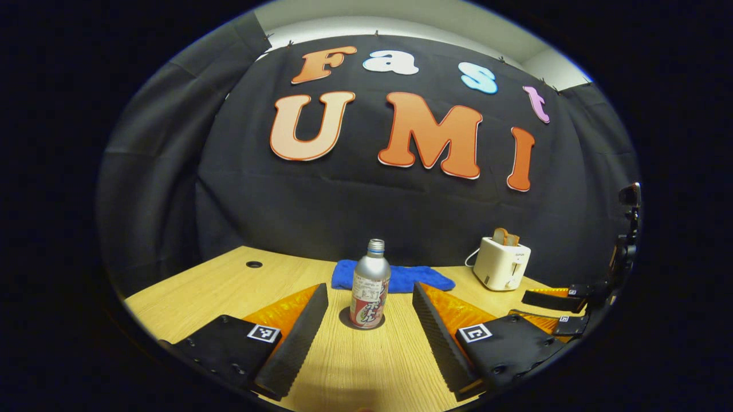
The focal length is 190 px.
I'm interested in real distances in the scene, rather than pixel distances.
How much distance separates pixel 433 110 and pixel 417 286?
2.093 feet

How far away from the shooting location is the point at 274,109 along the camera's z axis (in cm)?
53.5

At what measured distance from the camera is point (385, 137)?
1.754 feet

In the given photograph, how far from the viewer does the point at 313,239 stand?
56.9 centimetres

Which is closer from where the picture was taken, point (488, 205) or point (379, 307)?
point (379, 307)

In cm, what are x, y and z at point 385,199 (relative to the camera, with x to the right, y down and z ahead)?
(5.8, -3.2, 55.8)

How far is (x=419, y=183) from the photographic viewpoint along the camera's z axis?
1.819 feet

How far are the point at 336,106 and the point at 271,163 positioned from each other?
31.3 centimetres

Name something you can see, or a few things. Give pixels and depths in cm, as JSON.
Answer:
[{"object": "dark coaster", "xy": [343, 318], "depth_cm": 28.5}]

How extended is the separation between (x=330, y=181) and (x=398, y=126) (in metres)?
0.294

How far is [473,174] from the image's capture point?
547 millimetres

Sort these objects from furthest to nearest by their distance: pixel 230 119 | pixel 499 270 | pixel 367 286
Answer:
1. pixel 230 119
2. pixel 499 270
3. pixel 367 286

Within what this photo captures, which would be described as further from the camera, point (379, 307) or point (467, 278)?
point (467, 278)

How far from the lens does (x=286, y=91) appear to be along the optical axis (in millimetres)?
543

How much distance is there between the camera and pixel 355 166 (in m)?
0.543

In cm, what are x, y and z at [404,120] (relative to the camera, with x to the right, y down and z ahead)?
(12.1, -32.7, 52.6)

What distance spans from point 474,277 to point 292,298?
0.634m

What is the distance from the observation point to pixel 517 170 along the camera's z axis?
0.522 m
